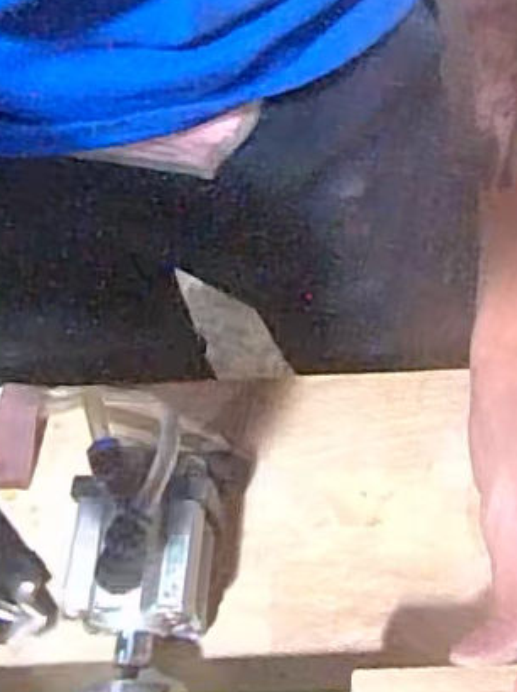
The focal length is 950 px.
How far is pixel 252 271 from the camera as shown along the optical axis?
499 mm

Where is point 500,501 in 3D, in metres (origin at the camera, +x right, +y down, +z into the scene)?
(0.095, 0.060, 0.367)

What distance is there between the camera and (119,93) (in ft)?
1.243

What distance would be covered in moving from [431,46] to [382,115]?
4.3 centimetres

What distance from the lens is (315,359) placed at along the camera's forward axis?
0.489 meters

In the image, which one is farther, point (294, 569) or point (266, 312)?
point (266, 312)

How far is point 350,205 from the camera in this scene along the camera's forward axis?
0.489 m

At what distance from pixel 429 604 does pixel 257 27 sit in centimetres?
25.9

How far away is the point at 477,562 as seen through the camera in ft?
1.409

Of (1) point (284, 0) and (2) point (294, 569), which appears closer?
(1) point (284, 0)

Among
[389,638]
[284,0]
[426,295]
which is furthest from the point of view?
[426,295]

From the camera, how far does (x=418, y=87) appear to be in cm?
47.4

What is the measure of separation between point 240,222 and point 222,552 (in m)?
0.167

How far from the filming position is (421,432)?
460 mm

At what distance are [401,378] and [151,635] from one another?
0.551ft

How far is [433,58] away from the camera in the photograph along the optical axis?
46.9cm

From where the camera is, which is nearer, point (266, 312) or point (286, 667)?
point (286, 667)

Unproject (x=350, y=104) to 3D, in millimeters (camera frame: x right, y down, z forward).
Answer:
(48, -126, 485)

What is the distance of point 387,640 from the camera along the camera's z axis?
0.424 m

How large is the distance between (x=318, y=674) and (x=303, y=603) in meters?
0.031

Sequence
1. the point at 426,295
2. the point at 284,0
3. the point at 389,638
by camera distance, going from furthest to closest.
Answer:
the point at 426,295 → the point at 389,638 → the point at 284,0

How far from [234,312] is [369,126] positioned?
0.120 meters

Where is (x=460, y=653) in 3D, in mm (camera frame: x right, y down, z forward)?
(75, 113, 352)
